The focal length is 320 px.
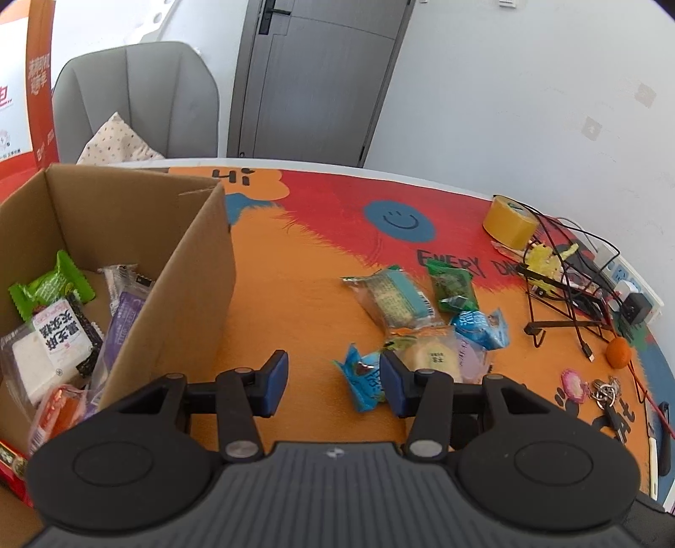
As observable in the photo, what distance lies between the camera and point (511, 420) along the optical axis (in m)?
0.064

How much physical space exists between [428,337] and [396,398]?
0.322 ft

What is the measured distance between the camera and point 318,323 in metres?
0.243

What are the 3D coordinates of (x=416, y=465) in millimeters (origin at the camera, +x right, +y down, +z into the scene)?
(17, 37, 54)

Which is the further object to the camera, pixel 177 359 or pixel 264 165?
pixel 264 165

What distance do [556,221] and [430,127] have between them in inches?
33.80

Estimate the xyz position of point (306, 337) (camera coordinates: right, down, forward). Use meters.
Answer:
(-0.020, 0.040, 0.232)

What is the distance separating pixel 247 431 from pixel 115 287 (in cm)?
17.0

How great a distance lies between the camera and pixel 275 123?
1.667 meters

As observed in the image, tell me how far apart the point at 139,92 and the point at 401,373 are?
88.7 cm

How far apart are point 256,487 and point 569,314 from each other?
0.436 meters

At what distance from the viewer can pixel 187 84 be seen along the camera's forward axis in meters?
0.638

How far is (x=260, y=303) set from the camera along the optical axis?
0.244 metres

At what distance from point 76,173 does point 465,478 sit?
0.247 metres

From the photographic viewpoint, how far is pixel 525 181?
0.784m

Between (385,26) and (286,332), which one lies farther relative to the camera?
(385,26)

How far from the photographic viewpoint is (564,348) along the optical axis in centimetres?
28.7

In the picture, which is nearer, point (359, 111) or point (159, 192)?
point (159, 192)

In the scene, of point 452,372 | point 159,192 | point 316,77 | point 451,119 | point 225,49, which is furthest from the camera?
point 316,77

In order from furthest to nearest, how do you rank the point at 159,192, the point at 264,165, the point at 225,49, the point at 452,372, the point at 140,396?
the point at 225,49
the point at 264,165
the point at 452,372
the point at 159,192
the point at 140,396

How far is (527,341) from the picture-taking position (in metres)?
0.282

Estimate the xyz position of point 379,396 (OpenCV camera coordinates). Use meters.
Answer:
(0.029, 0.072, 0.189)

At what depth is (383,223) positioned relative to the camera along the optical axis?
371 mm
